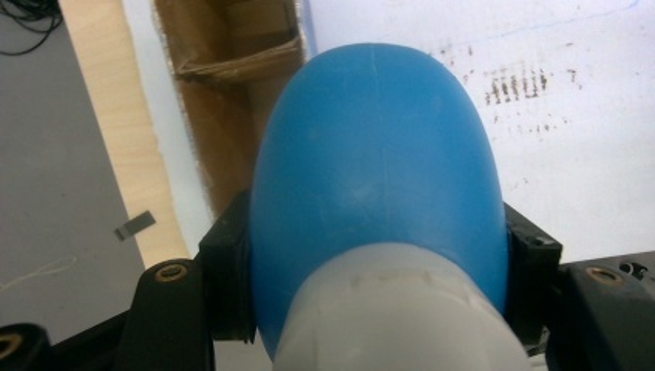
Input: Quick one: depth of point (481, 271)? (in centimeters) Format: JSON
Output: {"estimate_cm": 7.2}
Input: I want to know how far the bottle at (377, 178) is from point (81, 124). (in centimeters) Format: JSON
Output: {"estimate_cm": 134.9}
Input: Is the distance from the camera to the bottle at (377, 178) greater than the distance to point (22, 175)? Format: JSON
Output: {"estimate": false}
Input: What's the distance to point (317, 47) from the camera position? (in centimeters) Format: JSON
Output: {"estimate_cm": 39.7}
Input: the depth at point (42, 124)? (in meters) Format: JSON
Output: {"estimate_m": 1.119}
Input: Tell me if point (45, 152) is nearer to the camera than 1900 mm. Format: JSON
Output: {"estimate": true}
